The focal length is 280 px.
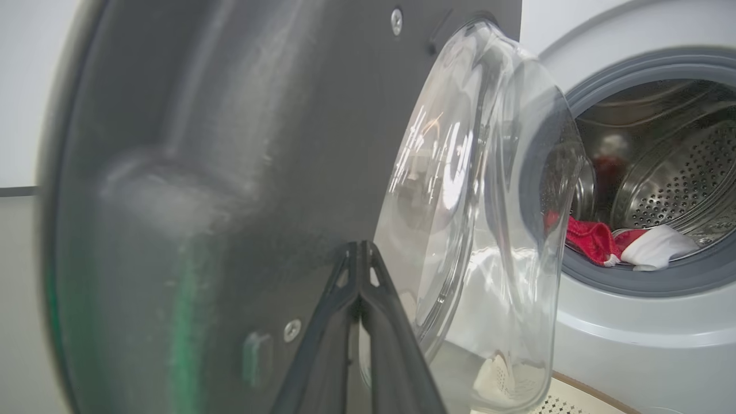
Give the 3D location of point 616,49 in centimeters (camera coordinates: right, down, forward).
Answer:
(31.0, -21.4, 33.2)

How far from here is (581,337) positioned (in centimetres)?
47.4

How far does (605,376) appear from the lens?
1.543 ft

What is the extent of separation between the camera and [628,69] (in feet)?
1.09

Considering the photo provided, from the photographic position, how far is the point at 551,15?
351 millimetres

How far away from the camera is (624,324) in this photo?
42.9 cm

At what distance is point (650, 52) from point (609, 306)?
36.7 centimetres

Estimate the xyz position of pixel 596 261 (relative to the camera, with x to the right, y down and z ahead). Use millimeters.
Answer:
(367, 67, 441)

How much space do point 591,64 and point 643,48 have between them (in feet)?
0.18

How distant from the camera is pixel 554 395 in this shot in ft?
1.62

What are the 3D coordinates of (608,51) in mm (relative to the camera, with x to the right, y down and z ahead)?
(303, -214, 338)

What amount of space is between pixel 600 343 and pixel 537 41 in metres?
0.49

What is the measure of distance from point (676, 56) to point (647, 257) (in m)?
0.29

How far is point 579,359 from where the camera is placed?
1.604ft

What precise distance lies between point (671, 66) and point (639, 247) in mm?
266

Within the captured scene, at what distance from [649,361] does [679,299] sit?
11.5 centimetres

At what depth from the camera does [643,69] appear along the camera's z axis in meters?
0.32

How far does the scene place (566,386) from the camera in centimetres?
48.1
